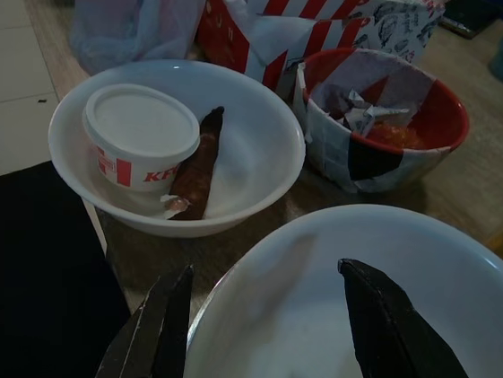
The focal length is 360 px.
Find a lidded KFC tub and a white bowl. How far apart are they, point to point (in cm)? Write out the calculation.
Lidded KFC tub: pixel (140, 130), depth ~ 20.3 cm
White bowl: pixel (248, 148), depth ~ 25.2 cm
Difference in the image plane ~ 6.3 cm
Depth difference = 25.2 - 20.3 = 4.9 cm
Straight-line distance = sqrt(difference in the image plane**2 + depth difference**2) = sqrt(6.3**2 + 4.9**2) = 8.0 cm
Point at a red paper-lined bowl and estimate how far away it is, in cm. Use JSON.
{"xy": [412, 117], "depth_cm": 28.2}
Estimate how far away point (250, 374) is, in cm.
15.2
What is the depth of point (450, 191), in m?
0.28
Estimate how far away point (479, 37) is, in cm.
46.7
